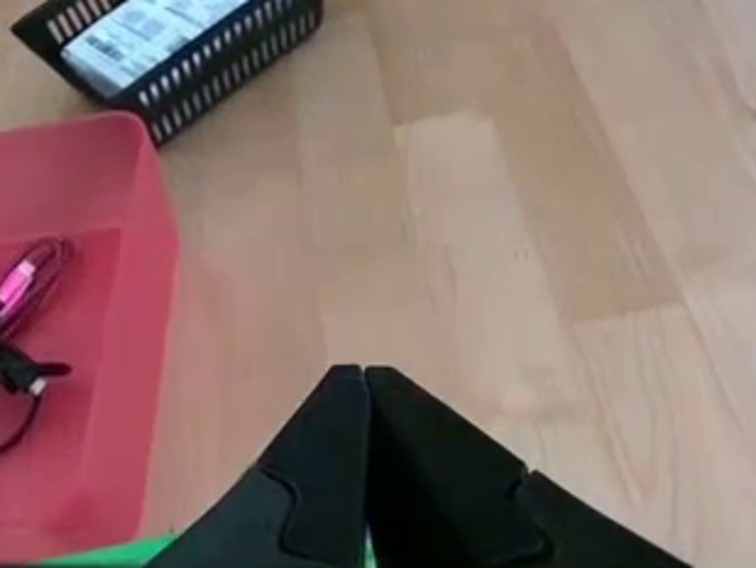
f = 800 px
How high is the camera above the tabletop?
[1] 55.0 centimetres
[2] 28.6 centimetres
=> 2
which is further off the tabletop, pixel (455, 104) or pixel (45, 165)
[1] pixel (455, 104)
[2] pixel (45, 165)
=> 2
